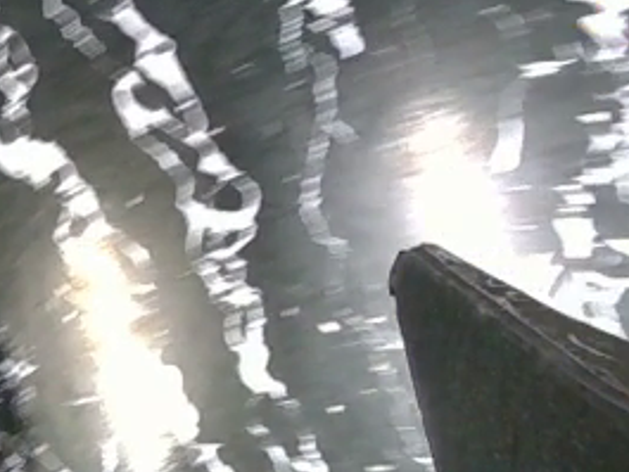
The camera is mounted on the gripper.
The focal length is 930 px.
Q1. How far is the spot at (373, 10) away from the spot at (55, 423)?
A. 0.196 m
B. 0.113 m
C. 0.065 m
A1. A.

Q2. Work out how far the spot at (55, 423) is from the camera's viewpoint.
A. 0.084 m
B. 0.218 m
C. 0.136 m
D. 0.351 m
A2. D.

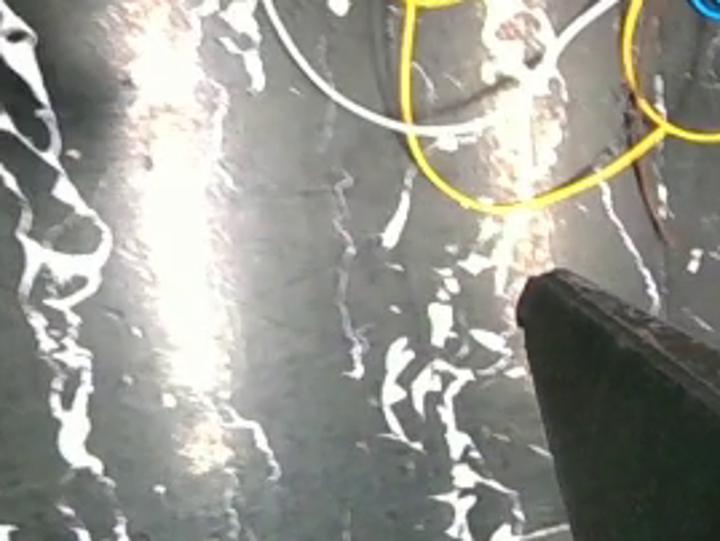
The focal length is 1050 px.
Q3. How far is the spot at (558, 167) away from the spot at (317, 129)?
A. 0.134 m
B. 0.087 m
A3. B.

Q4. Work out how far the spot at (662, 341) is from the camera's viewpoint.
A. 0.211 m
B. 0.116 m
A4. B.

